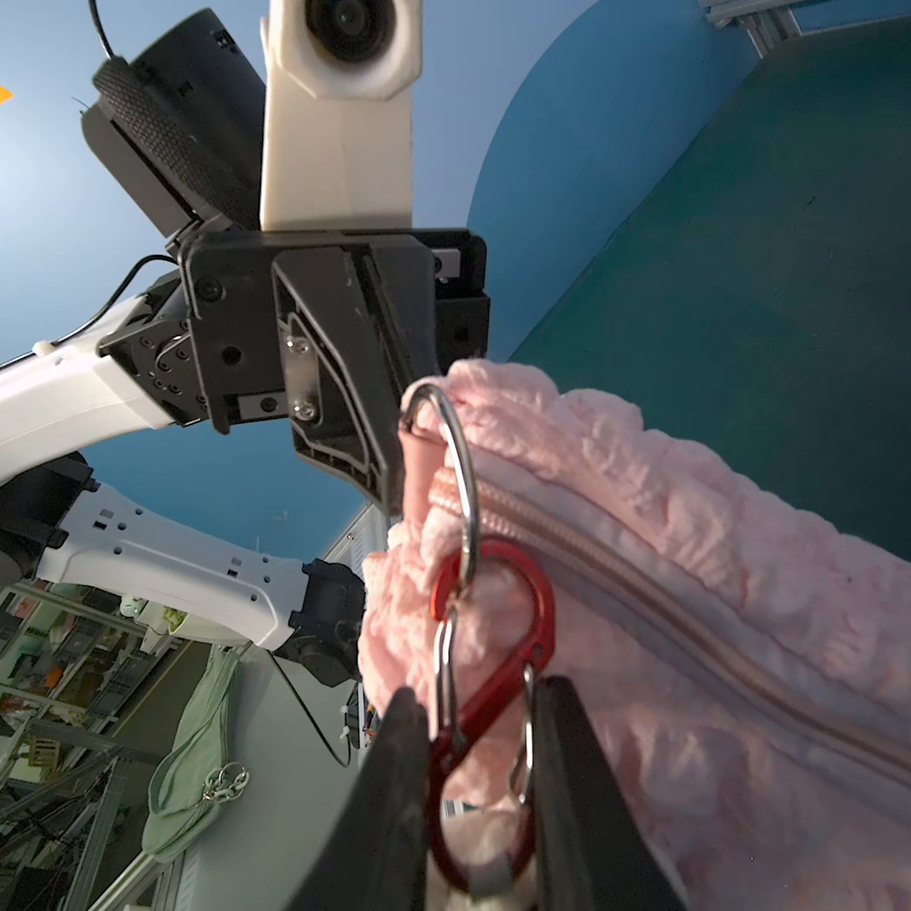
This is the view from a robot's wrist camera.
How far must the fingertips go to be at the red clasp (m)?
0.033 meters
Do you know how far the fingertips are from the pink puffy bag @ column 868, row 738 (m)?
0.090 meters
